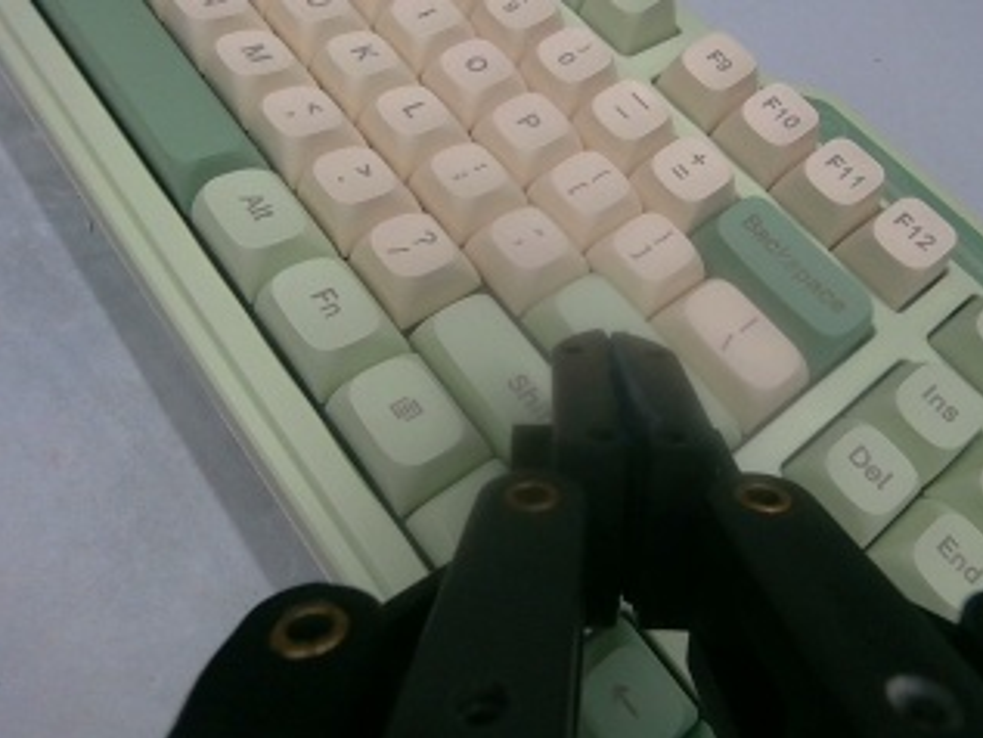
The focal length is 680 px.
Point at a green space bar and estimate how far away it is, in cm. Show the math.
Pixel: (187, 134)
Edge pixels: (111, 112), (183, 58)
Size in pixels = √((183 − 111)² + (112 − 58)²) = 90 px
Physical size ≈ 1.7 cm
Distance = focal length × physical size / size in pixels = 680 × 1.7 / 90 = 12.8 cm
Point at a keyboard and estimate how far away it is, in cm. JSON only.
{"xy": [410, 187], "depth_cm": 13.1}
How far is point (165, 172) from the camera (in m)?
0.12
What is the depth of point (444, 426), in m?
0.10
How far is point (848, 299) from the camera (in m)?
0.13
